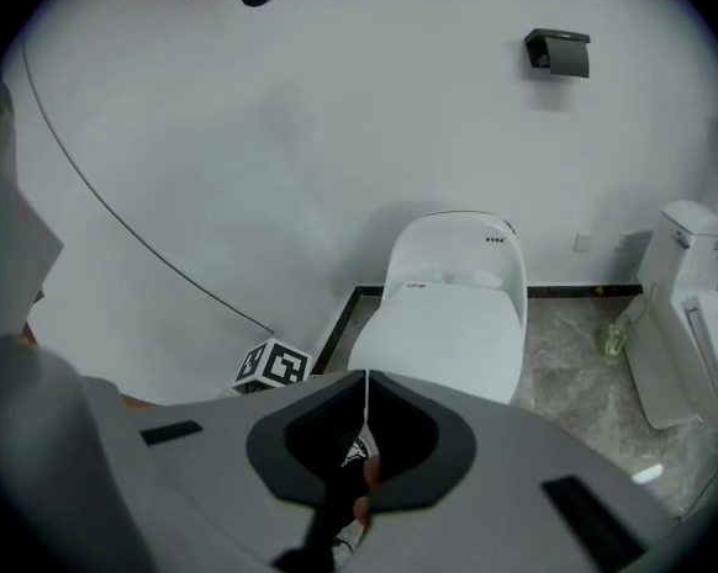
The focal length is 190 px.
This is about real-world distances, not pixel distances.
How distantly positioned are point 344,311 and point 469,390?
88.8 centimetres

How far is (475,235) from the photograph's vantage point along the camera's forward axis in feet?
1.43

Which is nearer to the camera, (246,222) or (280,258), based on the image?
(246,222)

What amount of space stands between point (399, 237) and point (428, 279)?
16.2 cm

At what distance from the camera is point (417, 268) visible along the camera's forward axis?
57.0cm

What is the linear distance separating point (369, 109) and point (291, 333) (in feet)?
3.14

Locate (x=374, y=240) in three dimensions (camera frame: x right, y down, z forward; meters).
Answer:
(0.078, -0.233, 0.929)

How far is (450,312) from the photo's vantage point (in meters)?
0.45

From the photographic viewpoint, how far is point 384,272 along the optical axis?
1.07 meters

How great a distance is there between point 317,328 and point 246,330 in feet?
1.28

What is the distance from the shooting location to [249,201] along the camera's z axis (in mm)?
626

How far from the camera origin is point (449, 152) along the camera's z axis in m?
0.52

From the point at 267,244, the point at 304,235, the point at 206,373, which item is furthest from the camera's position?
the point at 304,235

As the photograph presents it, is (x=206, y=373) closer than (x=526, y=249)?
Yes

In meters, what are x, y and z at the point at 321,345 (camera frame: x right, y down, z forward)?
(-0.203, 0.320, 0.976)

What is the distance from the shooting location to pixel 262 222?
0.68 m

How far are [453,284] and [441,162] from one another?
0.44 m

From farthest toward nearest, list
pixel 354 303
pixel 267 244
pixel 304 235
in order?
1. pixel 354 303
2. pixel 304 235
3. pixel 267 244

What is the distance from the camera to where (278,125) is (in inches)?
24.78

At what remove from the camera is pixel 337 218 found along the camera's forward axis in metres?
0.91

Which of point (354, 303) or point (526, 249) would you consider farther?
point (354, 303)

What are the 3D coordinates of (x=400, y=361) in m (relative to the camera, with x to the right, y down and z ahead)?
(0.098, 0.182, 0.426)

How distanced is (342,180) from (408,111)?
38.8 centimetres
